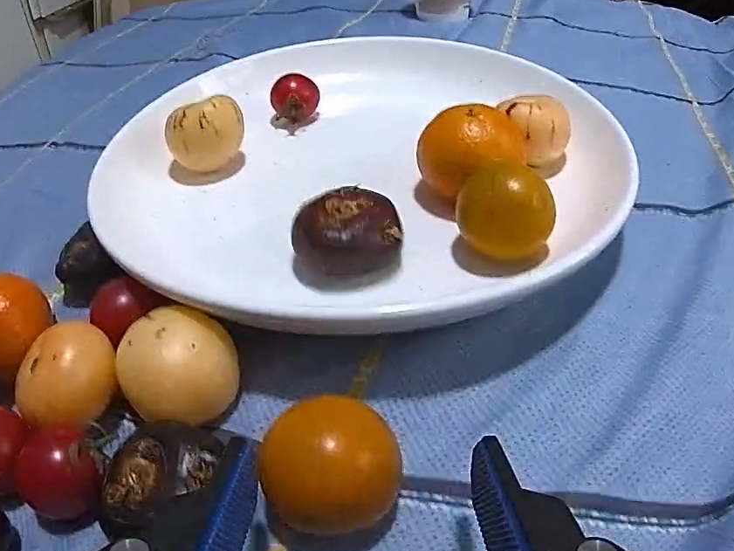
1. Does the orange at pixel (462, 138) need to move down or up in the image so that it reaches the plate at pixel (210, 241)?
Down
2. In comparison with the plate at pixel (210, 241), is the orange at pixel (462, 138) positioned left or right in the photo?
Right
3. Left or right: which way does the yellow-orange tomato at pixel (505, 209) travel to reach the plate at pixel (210, 241) in this shot?
Left
4. Is the yellow-orange tomato at pixel (505, 209) narrow enough to fit between fingers with a 2 cm opening?
No
